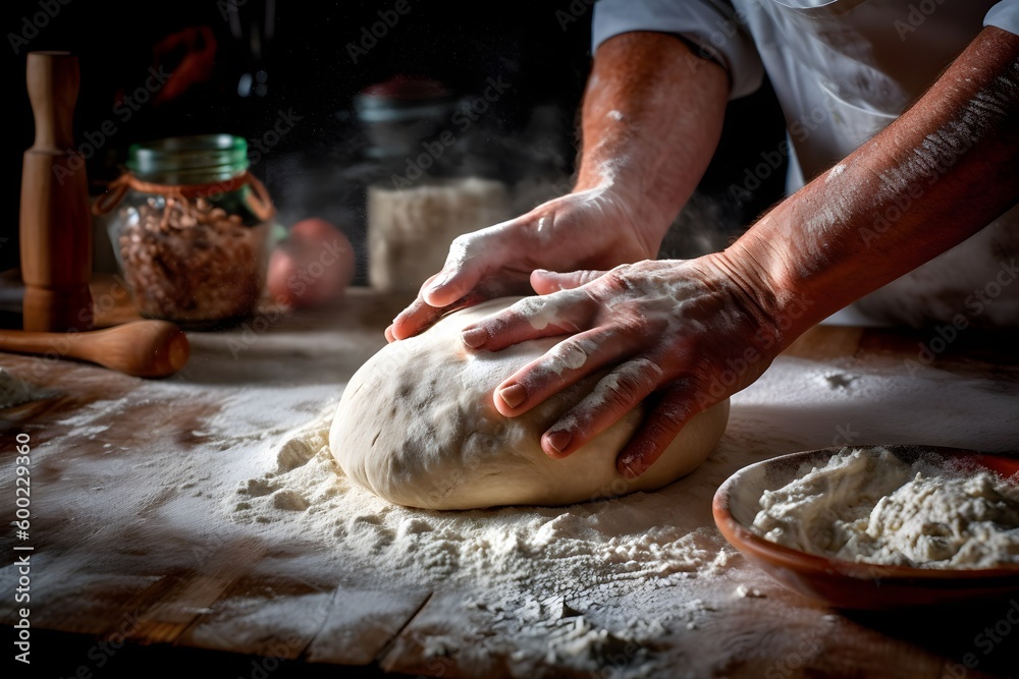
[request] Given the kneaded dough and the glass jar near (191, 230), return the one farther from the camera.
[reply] the glass jar
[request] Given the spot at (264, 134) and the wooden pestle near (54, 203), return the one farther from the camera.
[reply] the spot at (264, 134)
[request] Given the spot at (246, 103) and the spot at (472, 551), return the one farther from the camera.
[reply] the spot at (246, 103)
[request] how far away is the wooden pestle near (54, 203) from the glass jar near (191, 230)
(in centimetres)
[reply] approx. 12.0 centimetres
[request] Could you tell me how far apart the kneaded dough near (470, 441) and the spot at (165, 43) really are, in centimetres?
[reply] approx. 69.4 centimetres
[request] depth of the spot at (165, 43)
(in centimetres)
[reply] approx. 135.1 centimetres
